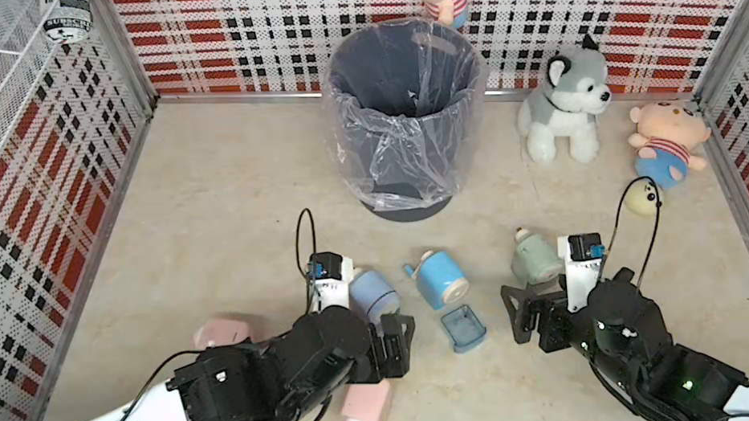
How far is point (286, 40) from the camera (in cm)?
119.0
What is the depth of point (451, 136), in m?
0.853
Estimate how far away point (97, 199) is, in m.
1.095
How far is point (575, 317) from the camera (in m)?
0.704
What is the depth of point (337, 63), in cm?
90.1
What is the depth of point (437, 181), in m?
0.913
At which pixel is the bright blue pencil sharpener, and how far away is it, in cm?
(442, 276), 90.1 cm
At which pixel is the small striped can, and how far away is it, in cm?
(67, 13), 77.9 cm
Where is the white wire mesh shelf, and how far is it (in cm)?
(26, 18), 81.6 cm
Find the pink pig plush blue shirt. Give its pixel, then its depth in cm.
(668, 136), 108.0 cm
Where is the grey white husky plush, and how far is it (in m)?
(567, 106), 1.026 m
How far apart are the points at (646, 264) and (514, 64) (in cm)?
74.9
